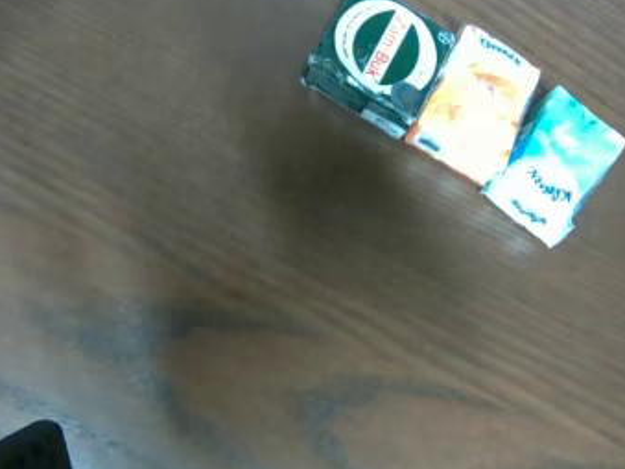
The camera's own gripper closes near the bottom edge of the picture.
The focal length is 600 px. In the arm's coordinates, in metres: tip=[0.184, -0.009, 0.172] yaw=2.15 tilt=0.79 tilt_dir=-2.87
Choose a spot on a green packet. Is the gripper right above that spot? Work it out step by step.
Green packet: pixel (375, 61)
Going straight down, the gripper lands at: (226, 434)
Offset right in the image ≈ 0.058 m
Offset up in the image ≈ 0.182 m
Image right, in the arm's axes = (cos(yaw), sin(yaw)) = (cos(2.15), sin(2.15)) = (-0.547, 0.837)
Image up, in the arm's axes = (-sin(yaw), cos(yaw)) = (-0.837, -0.547)
Move = offset right × image right + offset up × image up = 0.058 × (-0.547, 0.837) + 0.182 × (-0.837, -0.547) = (-0.184, -0.051) m
Target = tip + move = (0.184, -0.009) + (-0.184, -0.051) = (0.000, -0.060) m
Distance to move = √((-0.184)² + (-0.051)²) = 0.191 m
Lined up (within 0.02 m)? 0.191 ≥ 0.02, so no
